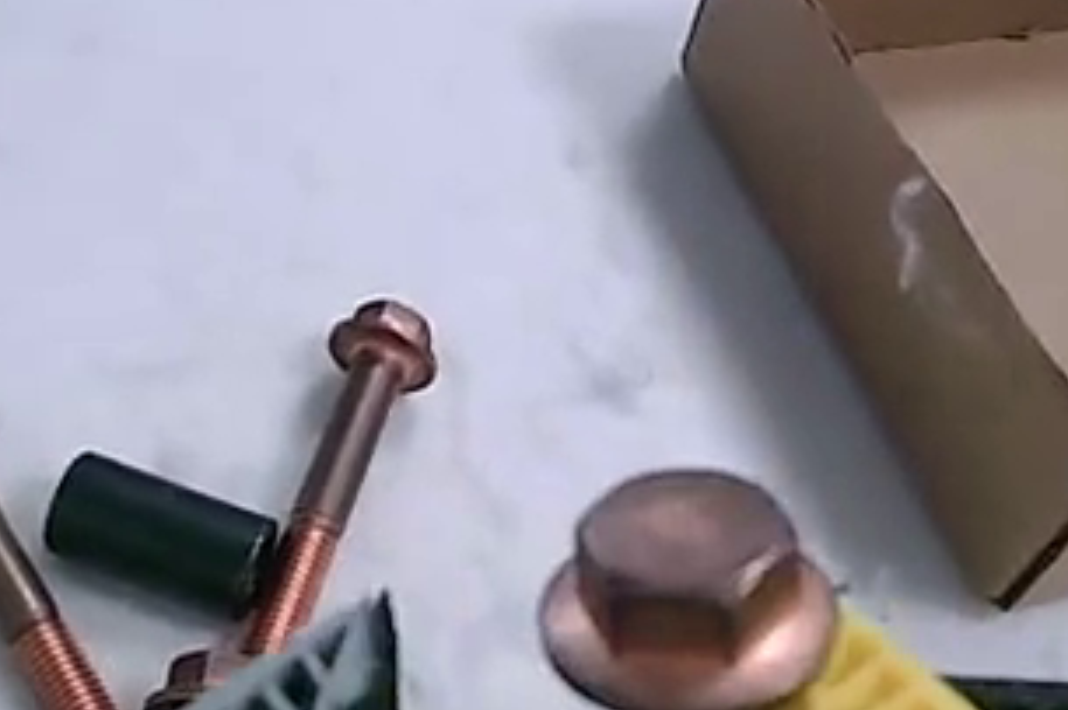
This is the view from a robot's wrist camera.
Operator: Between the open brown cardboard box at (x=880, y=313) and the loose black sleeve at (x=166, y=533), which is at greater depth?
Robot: The open brown cardboard box
